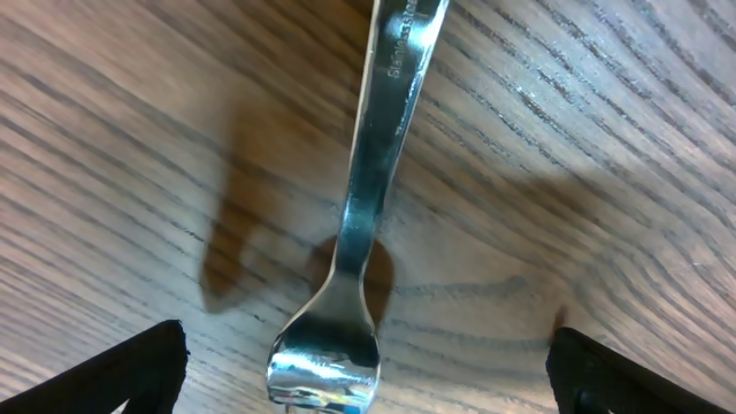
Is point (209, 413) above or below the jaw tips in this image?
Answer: Below.
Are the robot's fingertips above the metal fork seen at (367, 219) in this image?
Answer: No.
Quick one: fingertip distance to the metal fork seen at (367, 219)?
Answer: Approximately 34 mm.
